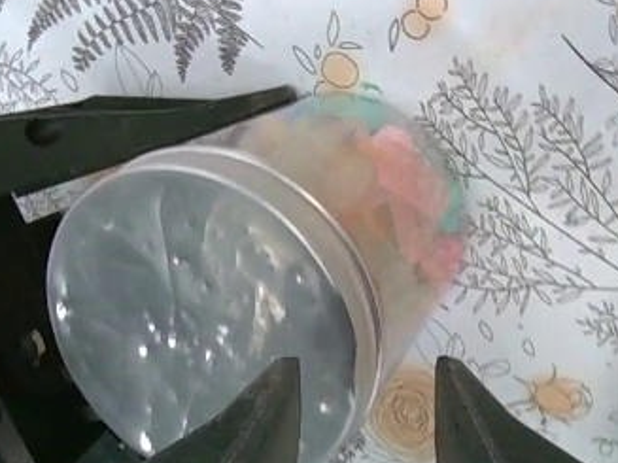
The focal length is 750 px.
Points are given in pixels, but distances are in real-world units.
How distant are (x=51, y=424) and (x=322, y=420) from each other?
0.10 m

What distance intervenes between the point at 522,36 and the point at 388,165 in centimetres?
5.6

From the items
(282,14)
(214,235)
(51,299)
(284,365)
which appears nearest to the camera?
(284,365)

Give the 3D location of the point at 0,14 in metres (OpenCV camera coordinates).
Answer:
(-0.116, -0.082, 0.296)

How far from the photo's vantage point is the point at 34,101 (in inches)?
11.90

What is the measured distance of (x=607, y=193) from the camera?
221 millimetres

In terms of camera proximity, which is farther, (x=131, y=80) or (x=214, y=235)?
(x=131, y=80)

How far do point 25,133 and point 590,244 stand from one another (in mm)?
168

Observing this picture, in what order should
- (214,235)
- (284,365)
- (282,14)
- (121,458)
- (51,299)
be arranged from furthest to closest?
(121,458) > (282,14) > (51,299) > (214,235) > (284,365)

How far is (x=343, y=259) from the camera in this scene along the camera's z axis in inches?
6.27

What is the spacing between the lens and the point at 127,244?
0.572 feet

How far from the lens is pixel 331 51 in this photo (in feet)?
0.80

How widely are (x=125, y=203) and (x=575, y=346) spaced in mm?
154

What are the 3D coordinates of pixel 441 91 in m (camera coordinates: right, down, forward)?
(0.042, -0.044, 0.233)

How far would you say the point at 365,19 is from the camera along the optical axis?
0.776 feet

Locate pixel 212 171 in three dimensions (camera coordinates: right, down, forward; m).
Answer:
(-0.020, -0.013, 0.162)

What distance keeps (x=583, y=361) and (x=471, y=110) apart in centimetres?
9.2

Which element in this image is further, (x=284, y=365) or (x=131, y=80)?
(x=131, y=80)

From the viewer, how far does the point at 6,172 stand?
200 mm

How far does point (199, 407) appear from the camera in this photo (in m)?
0.18

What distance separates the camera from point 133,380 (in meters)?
0.19

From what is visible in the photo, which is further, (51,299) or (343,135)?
(343,135)

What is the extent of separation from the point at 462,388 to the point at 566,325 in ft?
0.45
